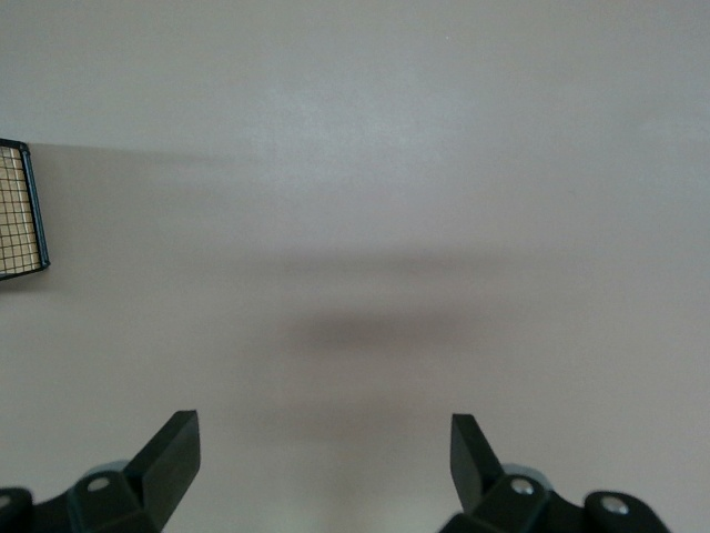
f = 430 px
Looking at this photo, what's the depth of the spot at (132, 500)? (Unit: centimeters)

I'd estimate 10.8 centimeters.

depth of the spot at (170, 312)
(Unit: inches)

Around 22.2 inches.

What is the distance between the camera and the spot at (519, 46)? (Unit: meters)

Its depth is about 0.507 meters.

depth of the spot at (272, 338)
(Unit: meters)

0.569 meters from the camera.

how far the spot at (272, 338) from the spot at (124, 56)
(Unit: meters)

roughly 0.388 meters

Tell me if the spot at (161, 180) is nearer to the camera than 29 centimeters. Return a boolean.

false

